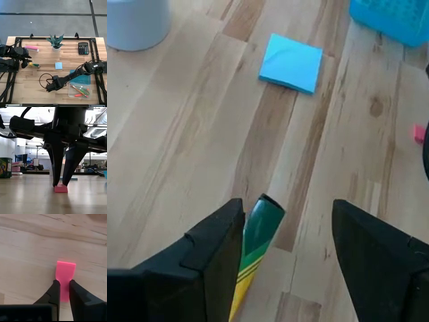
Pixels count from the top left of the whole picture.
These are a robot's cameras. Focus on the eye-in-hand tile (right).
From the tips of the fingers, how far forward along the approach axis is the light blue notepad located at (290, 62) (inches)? 12.8 in
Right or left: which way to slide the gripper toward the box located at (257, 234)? Left
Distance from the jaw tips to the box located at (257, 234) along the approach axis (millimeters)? 111 mm
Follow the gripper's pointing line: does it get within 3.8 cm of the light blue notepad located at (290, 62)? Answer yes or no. No
